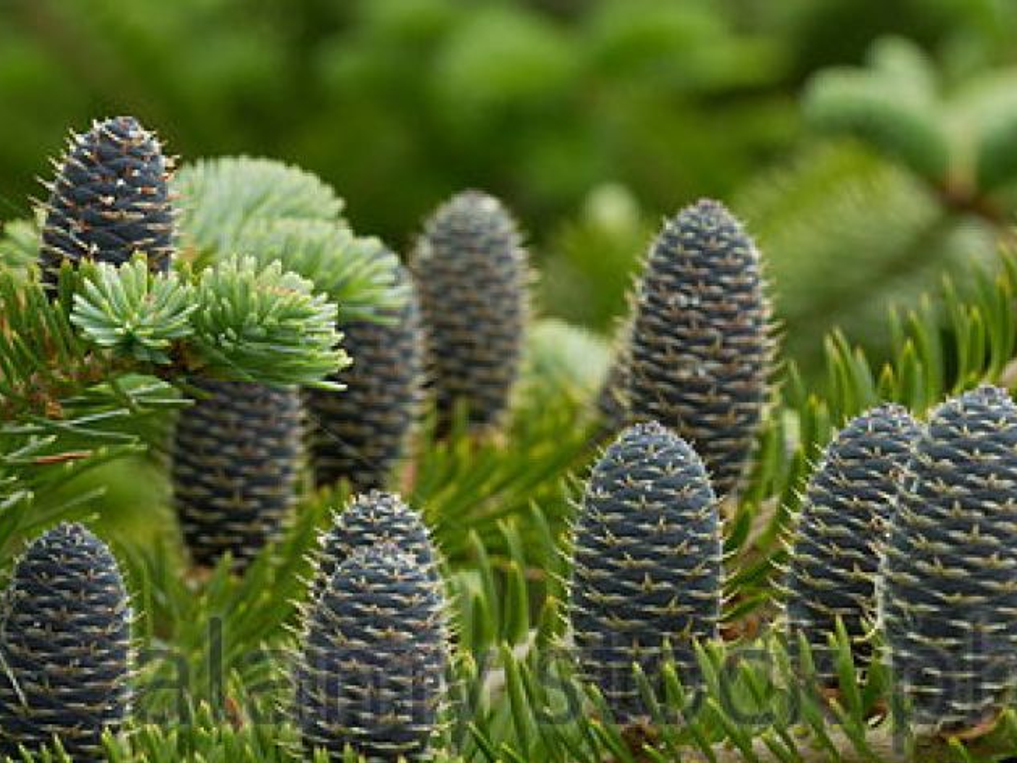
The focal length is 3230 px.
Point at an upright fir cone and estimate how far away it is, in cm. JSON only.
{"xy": [967, 561], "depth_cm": 52.2}
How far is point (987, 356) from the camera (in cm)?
65.8
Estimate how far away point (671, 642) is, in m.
0.548
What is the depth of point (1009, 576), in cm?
52.5
